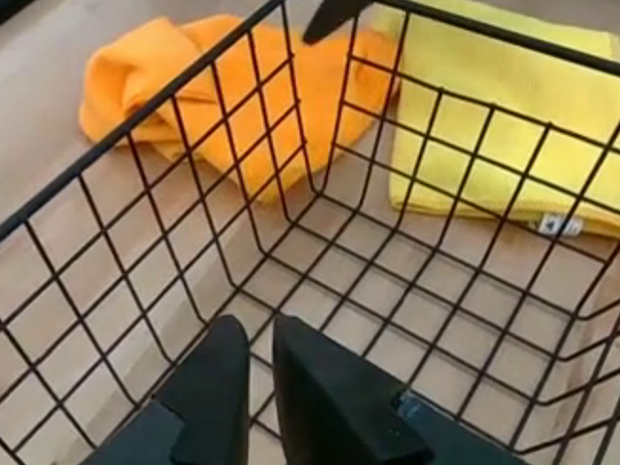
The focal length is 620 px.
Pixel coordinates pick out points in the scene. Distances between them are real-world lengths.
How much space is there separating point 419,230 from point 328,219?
5.5cm

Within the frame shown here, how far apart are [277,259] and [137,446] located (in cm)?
31.0

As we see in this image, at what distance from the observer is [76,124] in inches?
17.22

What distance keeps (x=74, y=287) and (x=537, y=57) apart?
0.34 metres

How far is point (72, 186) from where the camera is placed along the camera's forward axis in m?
0.40

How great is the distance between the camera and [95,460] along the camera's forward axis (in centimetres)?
5.8

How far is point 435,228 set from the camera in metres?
0.39

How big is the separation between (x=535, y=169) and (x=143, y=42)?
257 mm

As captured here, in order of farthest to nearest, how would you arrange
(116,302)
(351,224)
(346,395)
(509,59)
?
(509,59), (351,224), (116,302), (346,395)

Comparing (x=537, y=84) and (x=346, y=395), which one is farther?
(x=537, y=84)

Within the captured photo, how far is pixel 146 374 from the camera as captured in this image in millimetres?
316

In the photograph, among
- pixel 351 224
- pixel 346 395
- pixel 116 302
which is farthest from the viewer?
pixel 351 224

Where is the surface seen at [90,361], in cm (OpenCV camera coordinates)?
(-11.9, 7.0, 31.8)

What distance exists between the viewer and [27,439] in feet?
0.92

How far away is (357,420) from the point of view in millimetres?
69

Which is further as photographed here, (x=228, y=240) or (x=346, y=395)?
(x=228, y=240)

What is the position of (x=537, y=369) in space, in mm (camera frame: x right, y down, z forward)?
(114, 71, 340)

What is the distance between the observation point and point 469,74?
44.0 cm

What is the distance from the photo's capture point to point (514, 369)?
339 millimetres

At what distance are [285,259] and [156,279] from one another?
7.8cm

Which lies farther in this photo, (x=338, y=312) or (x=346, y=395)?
(x=338, y=312)

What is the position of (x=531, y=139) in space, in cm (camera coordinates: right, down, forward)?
(13.5, -5.7, 41.3)

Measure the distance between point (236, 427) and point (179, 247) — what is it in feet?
1.03
